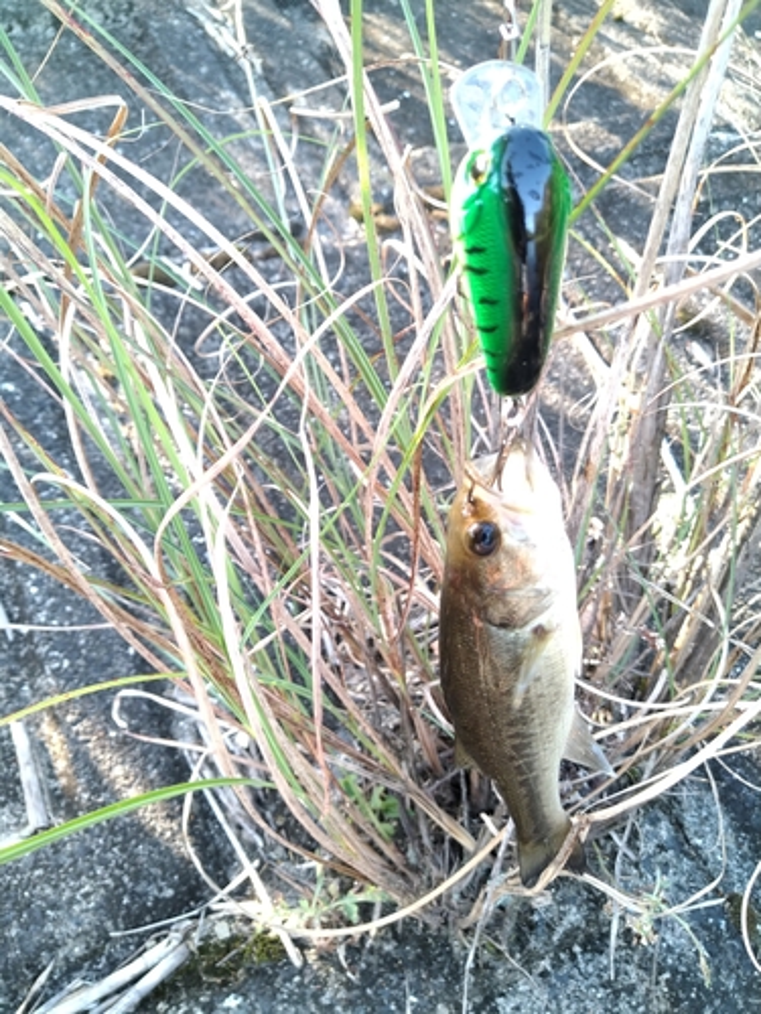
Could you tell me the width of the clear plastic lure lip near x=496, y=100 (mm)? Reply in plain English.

To grasp the clear plastic lure lip near x=496, y=100, the gripper must open about 20 millimetres.

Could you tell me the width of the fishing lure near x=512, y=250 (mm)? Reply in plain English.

To grasp the fishing lure near x=512, y=250, the gripper must open about 23 millimetres.

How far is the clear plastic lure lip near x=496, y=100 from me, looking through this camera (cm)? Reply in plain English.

From the viewpoint of this photo, the clear plastic lure lip near x=496, y=100 is 33.1 centimetres away.

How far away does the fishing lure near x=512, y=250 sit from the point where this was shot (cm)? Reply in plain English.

The distance from the camera to the fishing lure near x=512, y=250 is 31.3 centimetres.

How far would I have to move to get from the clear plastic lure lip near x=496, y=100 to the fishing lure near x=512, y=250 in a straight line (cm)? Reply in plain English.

The estimated distance from the fishing lure near x=512, y=250 to the clear plastic lure lip near x=496, y=100 is 4.1 centimetres.

